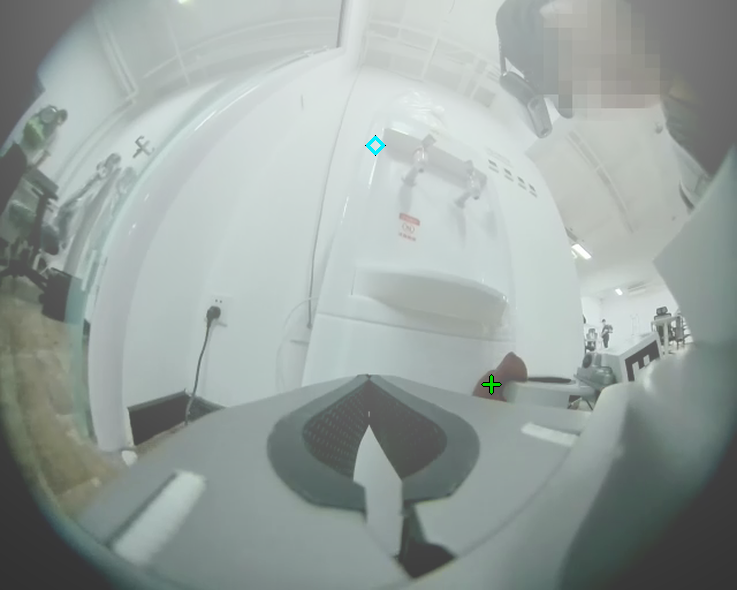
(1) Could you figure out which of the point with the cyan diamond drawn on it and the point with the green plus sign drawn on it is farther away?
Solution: The point with the cyan diamond drawn on it
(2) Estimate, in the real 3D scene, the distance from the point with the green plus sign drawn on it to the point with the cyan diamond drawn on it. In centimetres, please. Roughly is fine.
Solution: 37 cm
